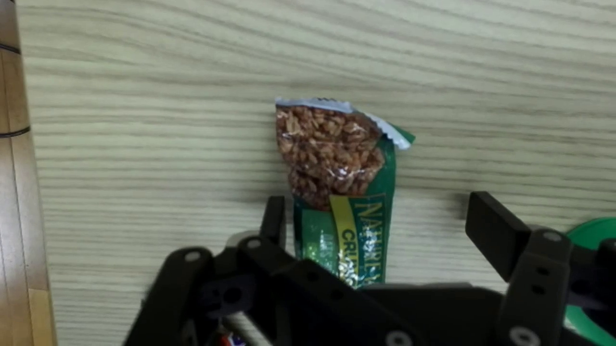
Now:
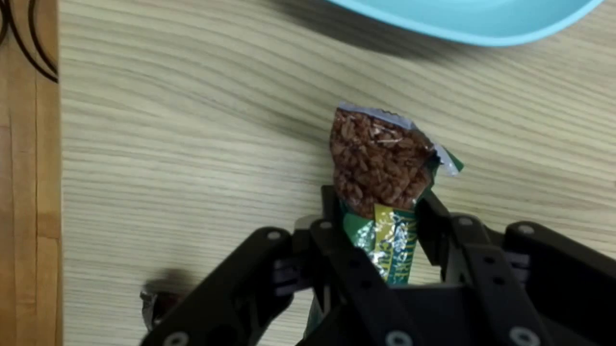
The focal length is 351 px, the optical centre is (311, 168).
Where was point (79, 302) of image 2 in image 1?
[74, 322]
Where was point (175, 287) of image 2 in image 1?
hidden
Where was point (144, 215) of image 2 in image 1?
[135, 196]
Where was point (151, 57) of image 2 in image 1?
out of view
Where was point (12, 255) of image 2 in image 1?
hidden
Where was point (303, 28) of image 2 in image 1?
out of view
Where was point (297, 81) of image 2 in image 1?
out of view
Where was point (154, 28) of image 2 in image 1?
out of view
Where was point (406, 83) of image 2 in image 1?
out of view
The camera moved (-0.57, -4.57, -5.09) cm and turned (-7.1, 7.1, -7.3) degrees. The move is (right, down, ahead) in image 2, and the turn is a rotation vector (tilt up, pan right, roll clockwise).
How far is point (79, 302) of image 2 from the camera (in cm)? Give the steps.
Same point in image 1: (74, 322)
Lens distortion: small
Corrected for the turn = (74, 322) rotated by (7.1, -7.1, 7.3) degrees = (0, 250)
Parallax in x = 0 - 79 = -79 px
Pixels from centre = 0 - 311 = -311 px
Depth = (focal length * move right - pixels from centre * move ahead) / parallax = (351 * (-0.57) - (-311) * (-5.09)) / (-79) = (-200.07 - 1582.99) / (-79) = -1783.06 / (-79) = 22.6 cm
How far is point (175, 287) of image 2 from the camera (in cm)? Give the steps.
Same point in image 1: hidden, so can't triangulate
Estimated depth: about 22.7 cm
